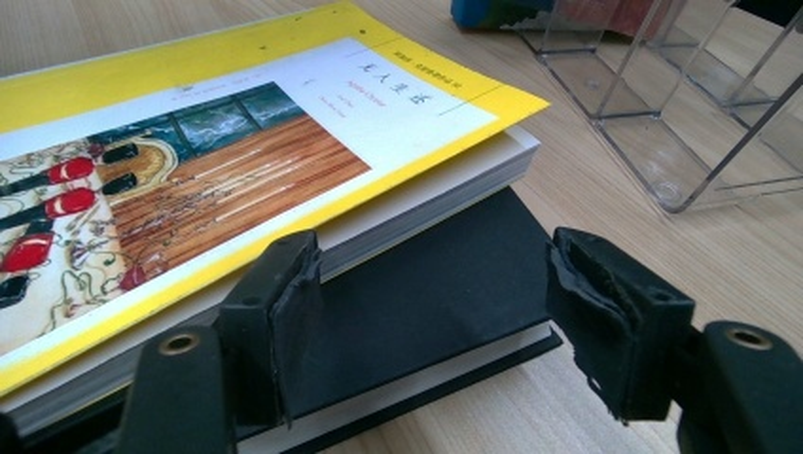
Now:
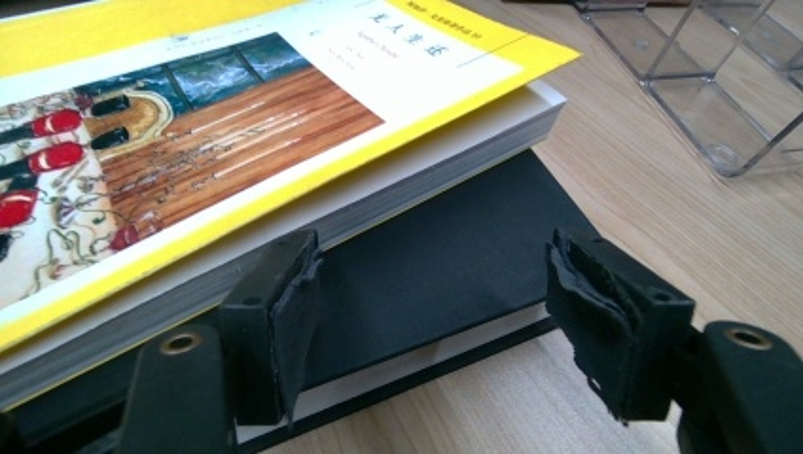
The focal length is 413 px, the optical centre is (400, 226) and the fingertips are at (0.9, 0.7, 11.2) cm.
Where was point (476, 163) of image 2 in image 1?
[456, 203]
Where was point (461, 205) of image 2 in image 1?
[444, 241]
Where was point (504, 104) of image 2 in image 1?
[482, 149]
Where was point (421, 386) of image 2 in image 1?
[410, 413]
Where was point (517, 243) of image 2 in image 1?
[497, 276]
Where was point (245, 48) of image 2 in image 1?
[245, 97]
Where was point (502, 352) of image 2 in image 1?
[486, 380]
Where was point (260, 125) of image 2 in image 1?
[258, 171]
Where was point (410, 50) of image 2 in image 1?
[396, 98]
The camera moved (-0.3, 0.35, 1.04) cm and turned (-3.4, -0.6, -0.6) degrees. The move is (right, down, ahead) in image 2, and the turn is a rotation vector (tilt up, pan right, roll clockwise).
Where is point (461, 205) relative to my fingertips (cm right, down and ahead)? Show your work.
In image 1: (444, 241)
Lens distortion: small
Without the rotation = (444, 241) rotated by (3.4, 0.6, 0.6) degrees = (448, 217)
Shift in x = 448 - 461 = -13 px
Pixels from centre = 448 - 400 = 48 px
Depth = (focal length * move right - pixels from centre * move ahead) / shift = (413 * (-0.3) - 48 * 1.04) / (-13) = (-123.9 - 49.92) / (-13) = -173.82 / (-13) = 13.4 cm
Right of the camera = (x - centre x) * depth / focal length = (461 - 400) * 13.4 / 413 = 2.0 cm
Down from the camera = (y - centre y) * depth / focal length = (205 - 226) * 13.4 / 413 = -0.7 cm
From the fingertips = (right, down, depth) - fingertips = (2.0, -0.7, 13.4) - (0.9, 0.7, 11.2) = (1.1, -1.4, 2.2) cm
Would the fingertips close on that exact spot? no
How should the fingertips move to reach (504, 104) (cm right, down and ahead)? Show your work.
In image 1: (482, 149)
Lens distortion: small
Without the rotation = (482, 149) rotated by (3.4, 0.6, 0.6) degrees = (489, 124)
Shift in y = 124 - 104 = 20 px
Pixels from centre = 124 - 226 = -102 px
Depth = (focal length * move down - pixels from centre * move ahead) / shift = (413 * 0.35 - (-102) * 1.04) / 20 = (144.55 - (-106.08)) / 20 = 250.63 / 20 = 12.5 cm
Right of the camera = (x - centre x) * depth / focal length = (504 - 400) * 12.5 / 413 = 3.1 cm
Down from the camera = (y - centre y) * depth / focal length = (104 - 226) * 12.5 / 413 = -3.7 cm
From the fingertips = (right, down, depth) - fingertips = (3.1, -3.7, 12.5) - (0.9, 0.7, 11.2) = (2.2, -4.4, 1.3) cm
Would the fingertips close on that exact spot? no
